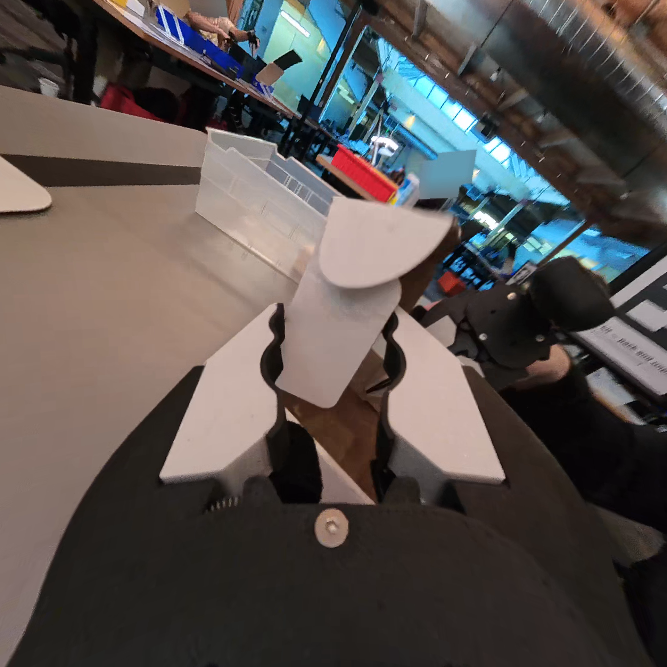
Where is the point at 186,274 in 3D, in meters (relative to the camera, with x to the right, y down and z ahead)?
(-0.151, -0.061, 0.286)

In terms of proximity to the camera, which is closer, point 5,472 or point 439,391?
point 439,391

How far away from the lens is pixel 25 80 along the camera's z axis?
1.872 meters

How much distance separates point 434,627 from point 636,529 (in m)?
0.899

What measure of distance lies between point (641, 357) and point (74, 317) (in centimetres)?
91.8

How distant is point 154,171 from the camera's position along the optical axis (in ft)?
1.310

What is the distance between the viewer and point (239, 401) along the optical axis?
7.9cm

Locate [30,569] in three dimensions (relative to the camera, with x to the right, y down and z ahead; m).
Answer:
(-0.122, 0.095, 0.113)

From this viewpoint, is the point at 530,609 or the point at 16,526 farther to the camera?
the point at 16,526

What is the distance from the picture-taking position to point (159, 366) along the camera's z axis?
0.202m

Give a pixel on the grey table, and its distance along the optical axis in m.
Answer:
[90, 288], 0.214 m

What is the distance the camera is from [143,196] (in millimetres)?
341

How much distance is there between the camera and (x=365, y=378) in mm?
308

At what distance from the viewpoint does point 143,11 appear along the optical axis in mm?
1810

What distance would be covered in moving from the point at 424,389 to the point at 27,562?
172 millimetres

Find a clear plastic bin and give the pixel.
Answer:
(252, 195)

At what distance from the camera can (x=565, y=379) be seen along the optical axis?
0.997 ft

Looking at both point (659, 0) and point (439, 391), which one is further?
point (659, 0)
